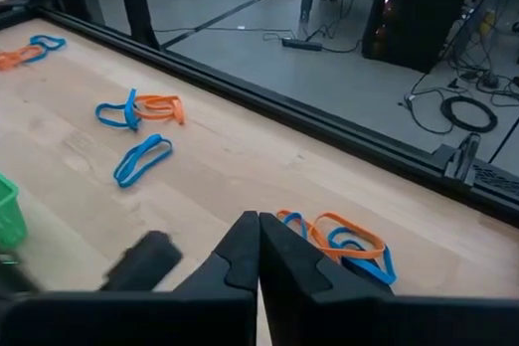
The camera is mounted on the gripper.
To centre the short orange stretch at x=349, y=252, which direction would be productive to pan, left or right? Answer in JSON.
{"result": "right"}
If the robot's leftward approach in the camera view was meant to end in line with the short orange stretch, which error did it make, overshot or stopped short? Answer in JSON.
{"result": "overshot"}
